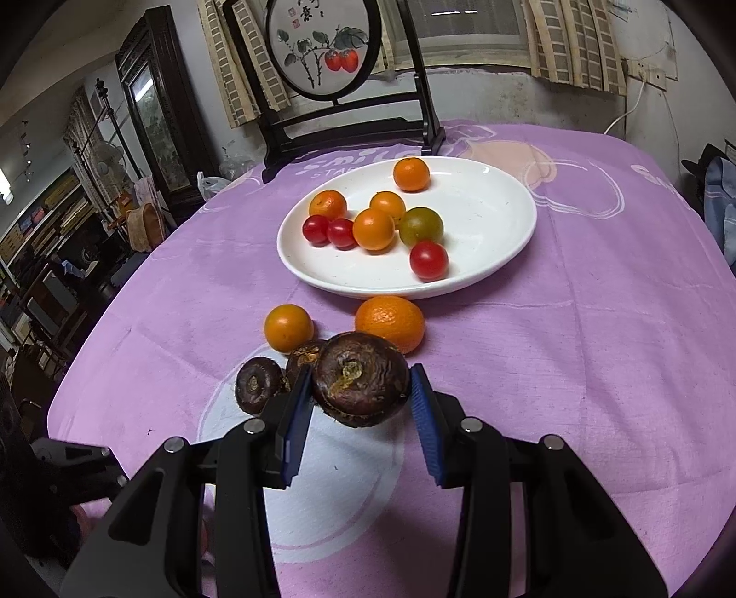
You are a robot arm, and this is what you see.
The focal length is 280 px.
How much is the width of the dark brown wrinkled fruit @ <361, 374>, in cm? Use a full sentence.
Side to side, the width of the dark brown wrinkled fruit @ <361, 374> is about 4.0 cm.
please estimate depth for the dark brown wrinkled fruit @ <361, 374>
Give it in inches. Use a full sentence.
The distance from the camera to the dark brown wrinkled fruit @ <361, 374> is 4.3 in.
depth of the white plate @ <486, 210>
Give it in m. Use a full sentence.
Looking through the camera, the white plate @ <486, 210> is about 0.263 m away.
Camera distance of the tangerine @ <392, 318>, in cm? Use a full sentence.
Seen from the camera, the tangerine @ <392, 318> lies at a depth of 16.3 cm.
